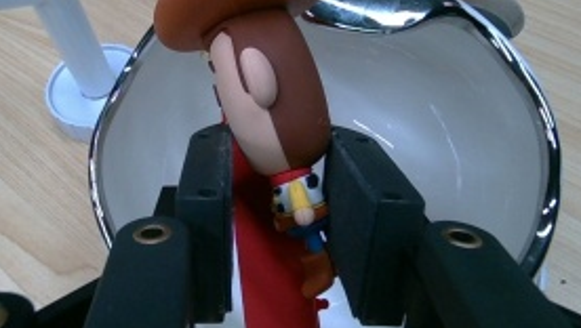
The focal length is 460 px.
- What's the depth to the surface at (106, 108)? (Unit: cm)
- 14cm.
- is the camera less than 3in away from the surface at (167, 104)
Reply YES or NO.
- NO.
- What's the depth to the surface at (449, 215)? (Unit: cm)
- 18cm.
